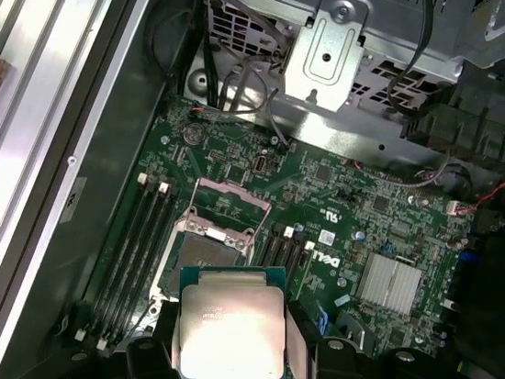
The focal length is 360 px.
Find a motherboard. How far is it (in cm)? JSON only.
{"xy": [368, 246], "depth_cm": 32.6}
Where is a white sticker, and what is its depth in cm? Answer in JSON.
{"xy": [327, 237], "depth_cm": 32.7}
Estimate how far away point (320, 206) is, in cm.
33.0
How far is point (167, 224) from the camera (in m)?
0.328
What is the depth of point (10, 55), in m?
0.366
